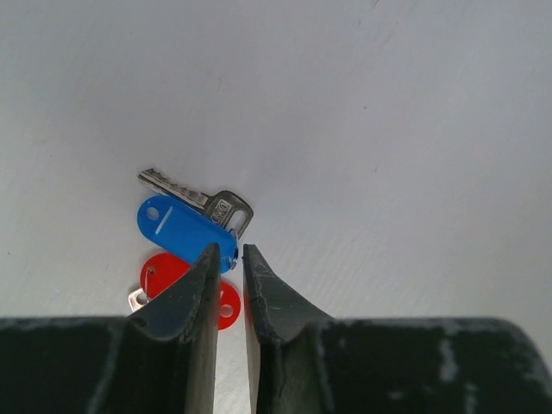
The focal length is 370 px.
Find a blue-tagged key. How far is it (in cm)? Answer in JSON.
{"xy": [180, 230], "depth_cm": 16.3}
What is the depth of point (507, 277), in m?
0.177
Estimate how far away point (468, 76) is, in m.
0.163
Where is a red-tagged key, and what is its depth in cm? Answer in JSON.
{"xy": [163, 269], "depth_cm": 16.7}
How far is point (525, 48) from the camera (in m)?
0.162
